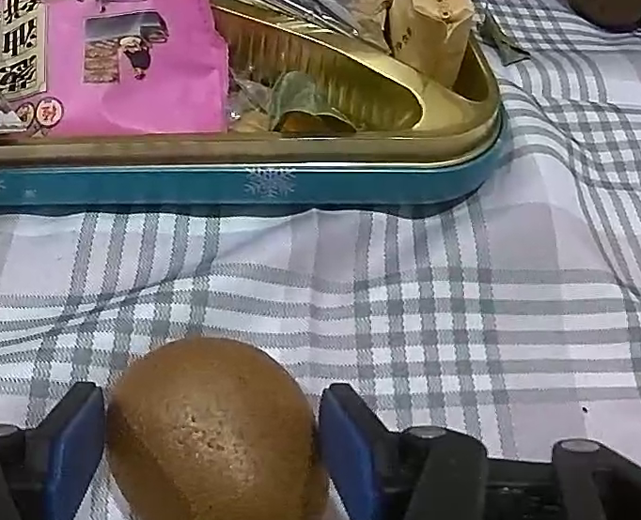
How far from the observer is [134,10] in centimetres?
23.3

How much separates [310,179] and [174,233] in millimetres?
50

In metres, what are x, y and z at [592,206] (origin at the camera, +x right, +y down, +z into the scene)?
(0.111, -0.021, 0.270)

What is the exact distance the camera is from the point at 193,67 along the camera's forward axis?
0.236 metres

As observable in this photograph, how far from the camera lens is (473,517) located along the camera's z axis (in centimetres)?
8.2

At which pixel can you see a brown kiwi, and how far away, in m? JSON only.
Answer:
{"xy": [214, 456], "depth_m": 0.138}

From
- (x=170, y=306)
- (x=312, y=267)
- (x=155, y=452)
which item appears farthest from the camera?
(x=312, y=267)

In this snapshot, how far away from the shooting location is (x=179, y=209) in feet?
0.792

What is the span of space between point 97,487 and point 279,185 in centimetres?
11.3

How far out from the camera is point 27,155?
21.8 cm

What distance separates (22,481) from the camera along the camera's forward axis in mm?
94

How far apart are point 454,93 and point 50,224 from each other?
0.152 m

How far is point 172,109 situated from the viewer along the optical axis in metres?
0.232

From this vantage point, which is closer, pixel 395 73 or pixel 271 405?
pixel 271 405

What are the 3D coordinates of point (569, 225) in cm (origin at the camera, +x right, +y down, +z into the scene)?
(9.2, -1.2, 24.7)

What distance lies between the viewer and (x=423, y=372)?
21.6 cm

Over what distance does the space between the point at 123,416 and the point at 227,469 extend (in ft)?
0.086

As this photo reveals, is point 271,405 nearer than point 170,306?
Yes
